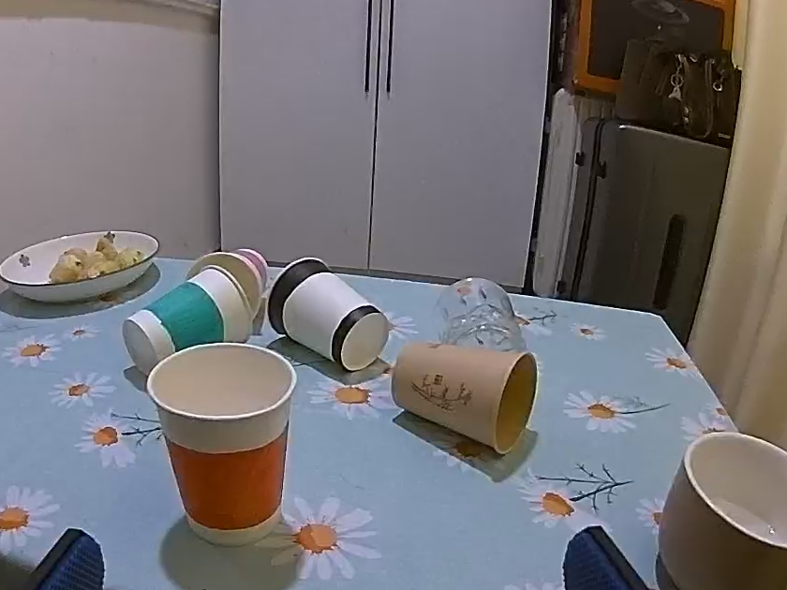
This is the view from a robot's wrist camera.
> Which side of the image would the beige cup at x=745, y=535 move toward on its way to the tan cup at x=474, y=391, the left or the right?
left
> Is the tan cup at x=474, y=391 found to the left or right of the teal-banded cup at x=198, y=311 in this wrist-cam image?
right
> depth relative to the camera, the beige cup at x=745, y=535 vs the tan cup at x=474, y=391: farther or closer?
closer
